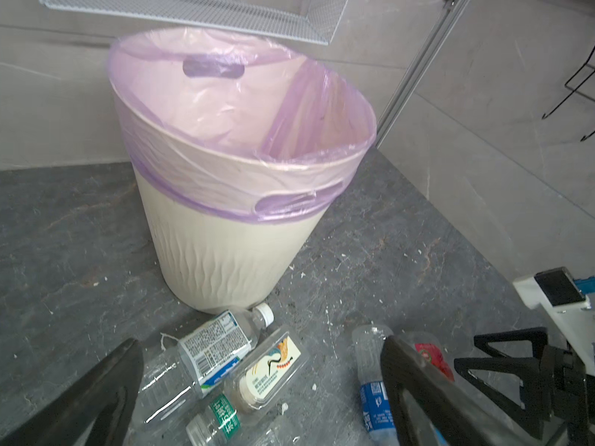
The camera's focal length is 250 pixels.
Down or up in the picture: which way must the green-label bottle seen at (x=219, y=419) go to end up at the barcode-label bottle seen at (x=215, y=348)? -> up
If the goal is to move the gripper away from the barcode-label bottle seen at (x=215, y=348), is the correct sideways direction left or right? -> right
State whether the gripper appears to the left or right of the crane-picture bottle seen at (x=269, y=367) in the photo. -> left
